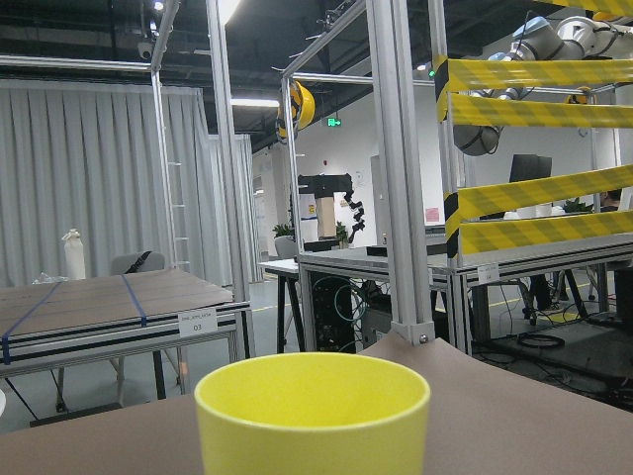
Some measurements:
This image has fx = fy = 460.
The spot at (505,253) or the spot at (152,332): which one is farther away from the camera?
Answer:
The spot at (505,253).
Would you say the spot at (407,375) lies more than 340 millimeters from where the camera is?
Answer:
No.
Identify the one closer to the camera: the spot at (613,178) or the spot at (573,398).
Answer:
The spot at (573,398).
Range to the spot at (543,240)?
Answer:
About 1504 millimeters.
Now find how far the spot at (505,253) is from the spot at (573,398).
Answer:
About 1263 millimeters.
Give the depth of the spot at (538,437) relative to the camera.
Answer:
About 286 millimeters.
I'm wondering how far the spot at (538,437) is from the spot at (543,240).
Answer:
About 1365 millimeters.
